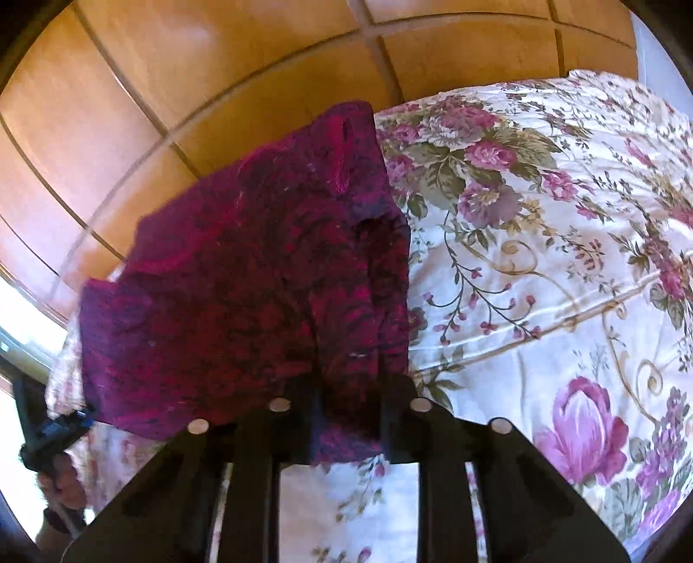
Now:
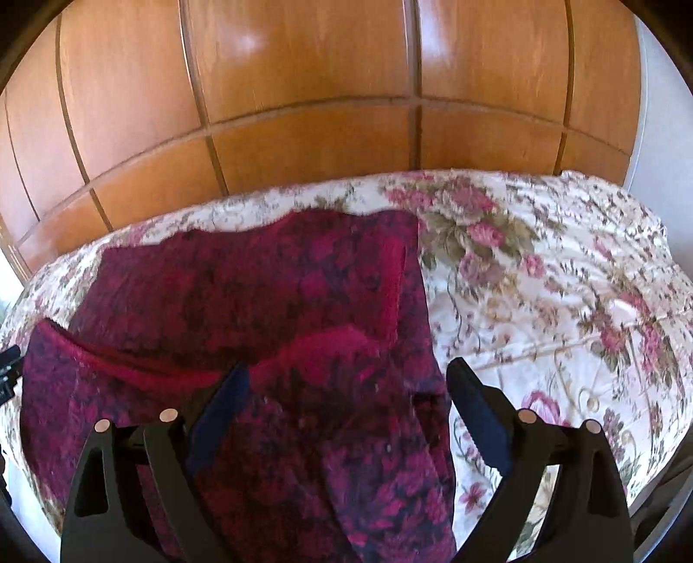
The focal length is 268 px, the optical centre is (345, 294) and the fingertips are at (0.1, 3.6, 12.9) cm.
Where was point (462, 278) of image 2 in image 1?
[464, 219]
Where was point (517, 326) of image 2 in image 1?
[546, 278]
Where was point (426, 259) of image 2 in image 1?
[413, 205]
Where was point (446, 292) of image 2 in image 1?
[443, 244]
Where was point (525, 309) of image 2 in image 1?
[555, 248]
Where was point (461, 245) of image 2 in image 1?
[459, 176]
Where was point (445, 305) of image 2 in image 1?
[441, 264]
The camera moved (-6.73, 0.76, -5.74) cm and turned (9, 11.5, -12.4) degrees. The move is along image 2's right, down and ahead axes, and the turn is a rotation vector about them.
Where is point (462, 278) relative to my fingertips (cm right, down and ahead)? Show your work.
In image 1: (464, 219)
Lens distortion: large, but it mostly cancels out here
Without the rotation = (464, 219) rotated by (-9, -11.5, 12.4) degrees = (410, 285)
Parallax in x = 410 - 462 = -52 px
Pixels from centre = 410 - 345 = 65 px
Depth = (focal length * move right - pixels from centre * move ahead) / parallax = (268 * (-6.73) - 65 * (-5.74)) / (-52) = (-1803.64 - (-373.1)) / (-52) = -1430.54 / (-52) = 27.5 cm
Right of the camera ~ 12.9 cm
Down from the camera ~ -1.7 cm
From the fingertips = (right, down, depth) - fingertips = (12.9, -1.7, 27.5) - (0.1, 3.6, 12.9) = (12.8, -5.3, 14.6) cm
Between the fingers? no
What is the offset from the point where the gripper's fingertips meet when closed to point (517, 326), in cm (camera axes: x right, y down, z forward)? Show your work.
In image 1: (546, 278)
Lens distortion: large, but it mostly cancels out here
Without the rotation = (546, 278) rotated by (-9, -11.5, 12.4) degrees = (469, 353)
Parallax in x = 469 - 517 = -48 px
Pixels from centre = 469 - 345 = 124 px
Depth = (focal length * move right - pixels from centre * move ahead) / parallax = (268 * (-6.73) - 124 * (-5.74)) / (-48) = (-1803.64 - (-711.76)) / (-48) = -1091.88 / (-48) = 22.7 cm
Right of the camera ~ 17.2 cm
Down from the camera ~ 3.3 cm
From the fingertips = (right, down, depth) - fingertips = (17.2, 3.3, 22.7) - (0.1, 3.6, 12.9) = (17.1, -0.3, 9.8) cm
Between the fingers? no
